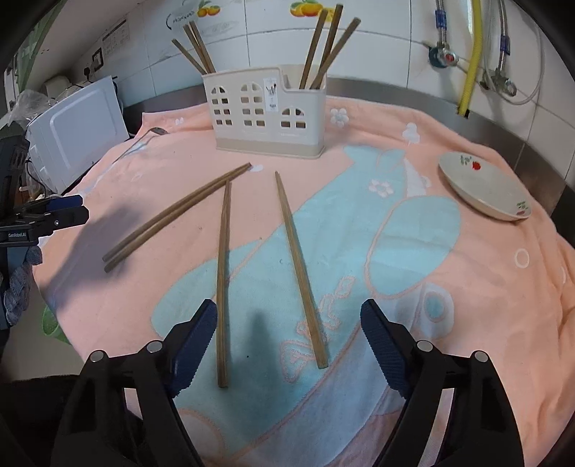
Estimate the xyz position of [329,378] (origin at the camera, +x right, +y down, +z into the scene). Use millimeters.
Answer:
(27, 87, 123)

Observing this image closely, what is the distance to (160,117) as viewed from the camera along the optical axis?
47.5 cm

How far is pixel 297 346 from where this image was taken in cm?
14.0

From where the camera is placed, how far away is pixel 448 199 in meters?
0.243

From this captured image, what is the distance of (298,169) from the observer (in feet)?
0.962

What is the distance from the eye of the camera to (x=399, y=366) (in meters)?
0.064

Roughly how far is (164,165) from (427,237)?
418 mm

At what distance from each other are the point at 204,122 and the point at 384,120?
392 millimetres

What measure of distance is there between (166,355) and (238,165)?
29.6 cm

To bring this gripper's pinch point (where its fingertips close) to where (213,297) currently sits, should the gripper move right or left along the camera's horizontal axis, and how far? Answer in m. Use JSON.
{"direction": "left", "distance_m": 0.060}

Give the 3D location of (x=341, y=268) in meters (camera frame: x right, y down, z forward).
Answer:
(0.045, 0.020, 0.181)

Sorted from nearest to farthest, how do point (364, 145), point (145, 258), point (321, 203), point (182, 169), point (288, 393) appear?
point (288, 393)
point (145, 258)
point (321, 203)
point (182, 169)
point (364, 145)

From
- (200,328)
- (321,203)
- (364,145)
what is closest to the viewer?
(200,328)

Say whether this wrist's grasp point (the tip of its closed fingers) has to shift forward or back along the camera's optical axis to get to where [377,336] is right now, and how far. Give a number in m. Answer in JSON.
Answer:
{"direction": "back", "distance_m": 0.043}

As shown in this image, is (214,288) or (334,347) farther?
(214,288)

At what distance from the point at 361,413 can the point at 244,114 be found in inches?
14.66

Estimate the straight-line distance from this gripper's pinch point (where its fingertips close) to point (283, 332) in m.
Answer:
0.032

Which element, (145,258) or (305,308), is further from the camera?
(145,258)

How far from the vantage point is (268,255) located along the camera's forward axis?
0.195m

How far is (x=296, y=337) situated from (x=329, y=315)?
2.9 cm

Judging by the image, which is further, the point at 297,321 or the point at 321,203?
the point at 321,203

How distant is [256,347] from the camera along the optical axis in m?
0.140

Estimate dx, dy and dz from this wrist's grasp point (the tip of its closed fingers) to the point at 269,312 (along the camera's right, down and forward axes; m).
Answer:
(-0.014, 0.014, 0.029)

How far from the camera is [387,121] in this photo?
340mm

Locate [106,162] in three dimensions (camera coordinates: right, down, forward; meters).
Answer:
(-0.449, -0.205, 0.386)

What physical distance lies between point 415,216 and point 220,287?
0.715 ft

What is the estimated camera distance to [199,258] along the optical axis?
7.66 inches
